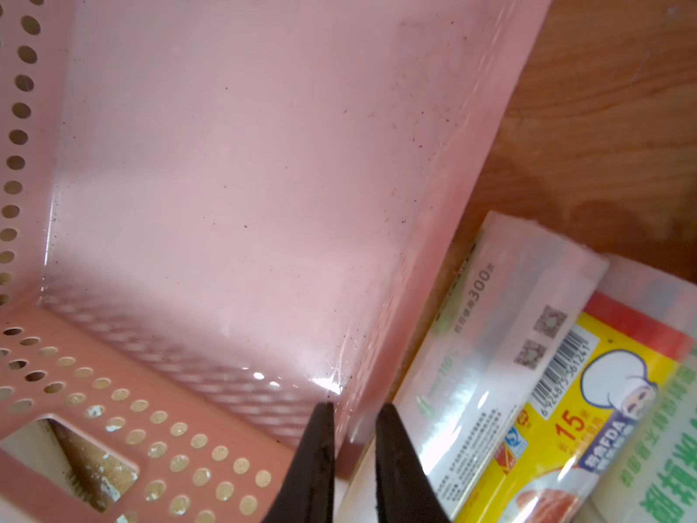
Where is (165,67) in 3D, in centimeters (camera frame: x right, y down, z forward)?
(-10.0, -10.0, 16.5)

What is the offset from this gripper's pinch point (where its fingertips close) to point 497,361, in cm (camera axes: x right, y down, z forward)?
(5.2, -1.3, 1.4)

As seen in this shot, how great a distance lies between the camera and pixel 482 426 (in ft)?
0.379

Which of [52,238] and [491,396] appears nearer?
[491,396]

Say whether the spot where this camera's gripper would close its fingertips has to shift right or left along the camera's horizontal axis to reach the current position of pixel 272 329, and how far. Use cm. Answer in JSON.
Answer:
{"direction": "left", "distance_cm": 5.1}

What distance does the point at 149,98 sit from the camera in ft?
0.560

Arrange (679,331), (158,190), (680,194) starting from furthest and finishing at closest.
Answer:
(158,190)
(680,194)
(679,331)

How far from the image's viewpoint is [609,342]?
0.353 ft

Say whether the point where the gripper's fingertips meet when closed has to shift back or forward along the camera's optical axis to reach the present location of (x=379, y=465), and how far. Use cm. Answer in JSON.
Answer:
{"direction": "back", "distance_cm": 2.3}

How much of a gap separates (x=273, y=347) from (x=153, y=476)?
8.4 centimetres

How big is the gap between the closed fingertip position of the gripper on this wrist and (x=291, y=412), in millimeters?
108

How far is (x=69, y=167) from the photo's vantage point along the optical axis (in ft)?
0.643

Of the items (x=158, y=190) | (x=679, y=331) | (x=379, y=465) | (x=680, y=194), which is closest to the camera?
(x=379, y=465)

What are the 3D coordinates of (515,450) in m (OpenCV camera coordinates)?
(0.074, 0.077, 0.126)

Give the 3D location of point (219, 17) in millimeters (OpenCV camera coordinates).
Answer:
(-67, -119, 154)

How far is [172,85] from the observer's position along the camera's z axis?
0.544 ft

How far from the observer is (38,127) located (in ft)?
0.629

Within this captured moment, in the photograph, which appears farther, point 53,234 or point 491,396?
point 53,234

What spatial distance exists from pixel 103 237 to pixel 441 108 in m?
0.220

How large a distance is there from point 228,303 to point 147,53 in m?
0.138

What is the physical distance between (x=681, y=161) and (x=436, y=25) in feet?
0.409

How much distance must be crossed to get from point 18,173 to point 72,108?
5.2 cm

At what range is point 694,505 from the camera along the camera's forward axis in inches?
4.05

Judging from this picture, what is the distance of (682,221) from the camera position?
126 millimetres

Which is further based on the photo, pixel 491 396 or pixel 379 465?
pixel 491 396

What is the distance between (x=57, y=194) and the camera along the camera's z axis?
20.3 cm
